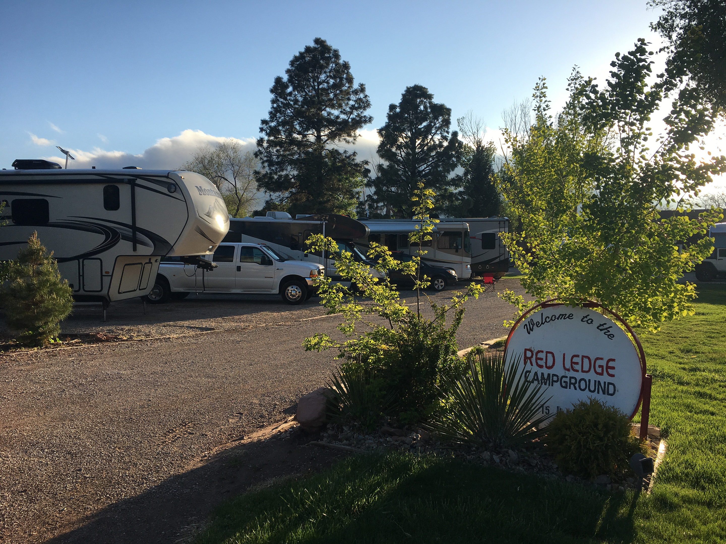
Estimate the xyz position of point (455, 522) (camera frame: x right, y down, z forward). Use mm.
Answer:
(548, 1489, 3041)

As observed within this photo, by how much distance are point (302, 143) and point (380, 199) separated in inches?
354

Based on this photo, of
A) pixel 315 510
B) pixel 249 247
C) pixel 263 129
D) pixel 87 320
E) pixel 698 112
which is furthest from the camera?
pixel 263 129

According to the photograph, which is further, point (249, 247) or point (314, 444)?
point (249, 247)

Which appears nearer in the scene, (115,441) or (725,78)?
(115,441)

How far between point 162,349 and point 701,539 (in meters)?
8.56

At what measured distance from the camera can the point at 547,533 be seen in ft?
9.55

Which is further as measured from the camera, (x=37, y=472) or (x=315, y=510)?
(x=37, y=472)

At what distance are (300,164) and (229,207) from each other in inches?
816

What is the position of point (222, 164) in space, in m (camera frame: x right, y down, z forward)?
(-14.75, -11.31, 53.56)

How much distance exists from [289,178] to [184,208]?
2648 cm

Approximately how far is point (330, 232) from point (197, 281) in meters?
5.71

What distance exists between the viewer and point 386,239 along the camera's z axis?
75.7ft

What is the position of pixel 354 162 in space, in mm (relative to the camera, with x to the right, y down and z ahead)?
(-611, -8210, 38156)

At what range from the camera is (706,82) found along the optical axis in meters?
13.2

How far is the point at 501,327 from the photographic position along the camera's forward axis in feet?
37.4

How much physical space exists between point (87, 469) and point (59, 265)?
32.1 ft

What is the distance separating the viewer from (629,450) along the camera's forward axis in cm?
378

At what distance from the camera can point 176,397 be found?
6371 millimetres

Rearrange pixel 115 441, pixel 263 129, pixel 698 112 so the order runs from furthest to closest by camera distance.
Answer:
pixel 263 129, pixel 115 441, pixel 698 112

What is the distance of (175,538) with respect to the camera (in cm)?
322

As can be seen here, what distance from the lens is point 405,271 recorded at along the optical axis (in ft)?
17.1

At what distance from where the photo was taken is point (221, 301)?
1711 centimetres
